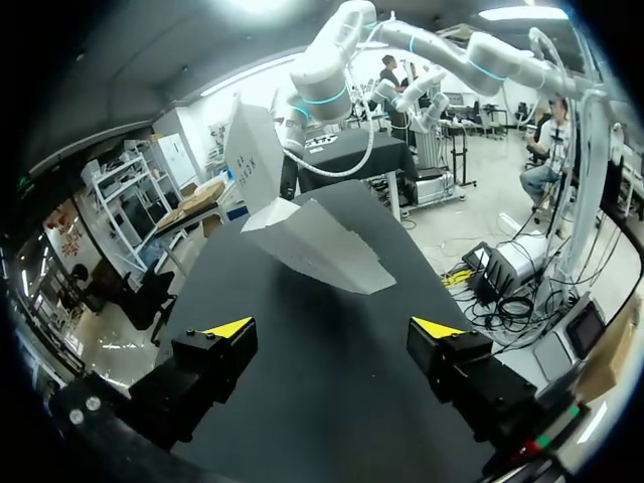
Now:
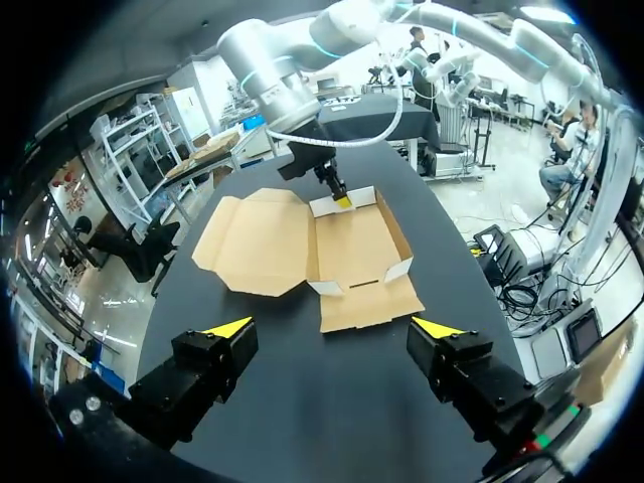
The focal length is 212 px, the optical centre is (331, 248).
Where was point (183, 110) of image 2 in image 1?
[169, 157]
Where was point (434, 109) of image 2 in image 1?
[409, 136]
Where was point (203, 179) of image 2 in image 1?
[194, 227]
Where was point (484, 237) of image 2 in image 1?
[474, 256]
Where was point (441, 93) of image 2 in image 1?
[414, 119]
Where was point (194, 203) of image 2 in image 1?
[187, 251]
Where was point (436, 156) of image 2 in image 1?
[416, 184]
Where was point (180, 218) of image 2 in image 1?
[174, 267]
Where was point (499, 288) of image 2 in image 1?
[493, 304]
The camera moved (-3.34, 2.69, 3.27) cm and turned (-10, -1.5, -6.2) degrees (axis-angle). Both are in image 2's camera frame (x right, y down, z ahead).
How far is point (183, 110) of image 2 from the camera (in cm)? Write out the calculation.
In image 1: (169, 157)
Lens distortion: too large to triangulate
Depth ≈ 242.8 cm
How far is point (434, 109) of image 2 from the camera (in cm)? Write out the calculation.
In image 1: (409, 136)
Lens distortion: too large to triangulate
Depth ≈ 161.9 cm
